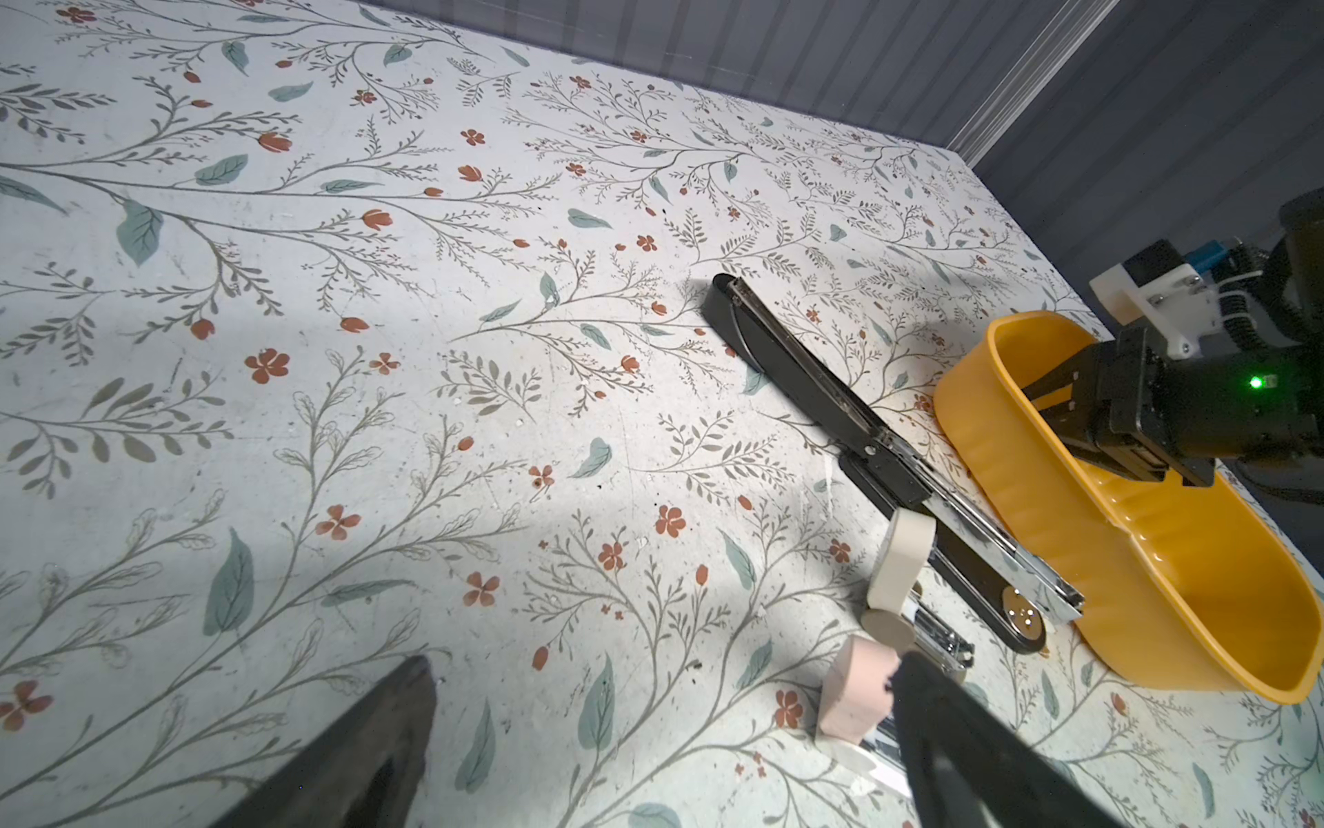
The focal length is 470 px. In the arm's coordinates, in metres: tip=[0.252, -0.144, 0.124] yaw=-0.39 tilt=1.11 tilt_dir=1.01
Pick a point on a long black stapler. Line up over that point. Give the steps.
Long black stapler: at (1000, 579)
Spot straight below the gripper: (565, 724)
Gap right in the image: about 0.257 m
Gap up in the image: about 0.073 m
Image right, in the arm's axes = (cos(yaw), sin(yaw)) = (cos(-0.39), sin(-0.39)) = (0.925, -0.380)
Image up, in the arm's axes = (-sin(yaw), cos(yaw)) = (0.380, 0.925)
Move = gap right * image right + gap up * image up = 0.257 * (0.925, -0.380) + 0.073 * (0.380, 0.925) = (0.265, -0.030) m
Target = tip + move = (0.252, -0.144) + (0.265, -0.030) = (0.517, -0.174) m
Length of the move = sqrt(0.265^2 + (-0.030)^2) = 0.267 m
Lined up before the move (within 0.02 m)? 0.267 >= 0.02, so no
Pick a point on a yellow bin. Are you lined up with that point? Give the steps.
Yellow bin: at (1128, 541)
Spot straight below the gripper: (565, 724)
Gap right in the image: about 0.297 m
Gap up in the image: about 0.081 m
Image right, in the arm's axes = (cos(yaw), sin(yaw)) = (cos(-0.39), sin(-0.39)) = (0.925, -0.380)
Image up, in the arm's axes = (-sin(yaw), cos(yaw)) = (0.380, 0.925)
Move = gap right * image right + gap up * image up = 0.297 * (0.925, -0.380) + 0.081 * (0.380, 0.925) = (0.306, -0.038) m
Target = tip + move = (0.252, -0.144) + (0.306, -0.038) = (0.558, -0.182) m
Length of the move = sqrt(0.306^2 + (-0.038)^2) = 0.308 m
Lined up (within 0.02 m)? 0.308 >= 0.02, so no
